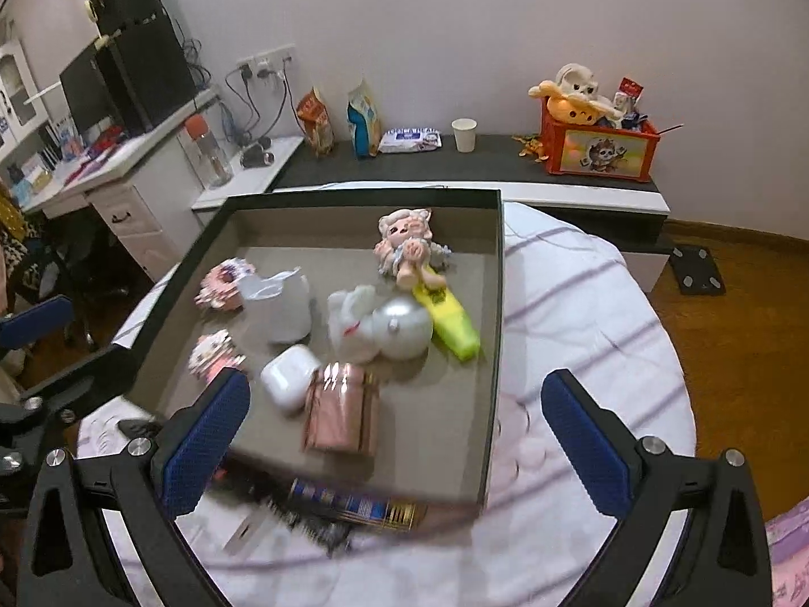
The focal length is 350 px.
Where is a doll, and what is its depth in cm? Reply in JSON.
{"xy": [407, 249], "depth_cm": 25.0}
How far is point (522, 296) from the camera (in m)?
0.269
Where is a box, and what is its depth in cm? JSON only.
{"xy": [435, 423], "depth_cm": 21.4}
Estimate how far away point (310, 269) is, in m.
0.328
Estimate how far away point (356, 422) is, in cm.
18.7
